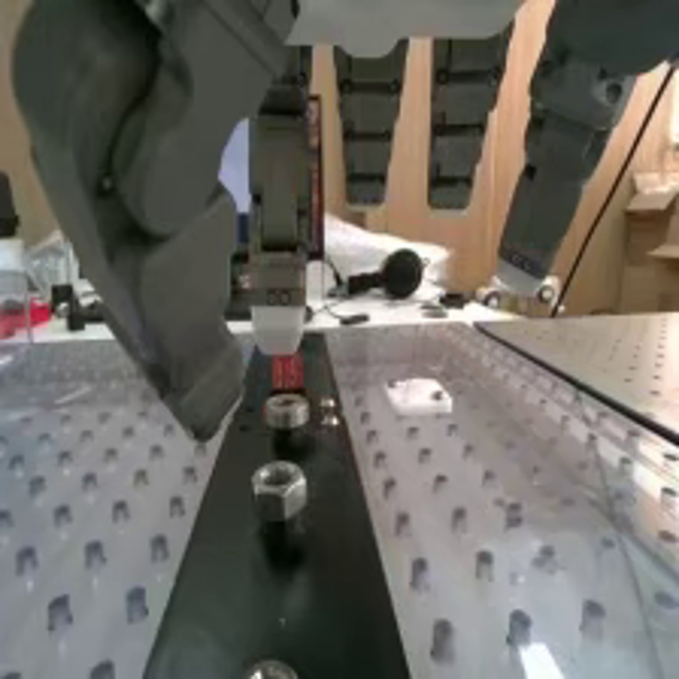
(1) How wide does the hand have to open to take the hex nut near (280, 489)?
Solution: Approx. 0.7 in.
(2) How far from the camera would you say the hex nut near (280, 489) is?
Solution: Approx. 5.7 in.
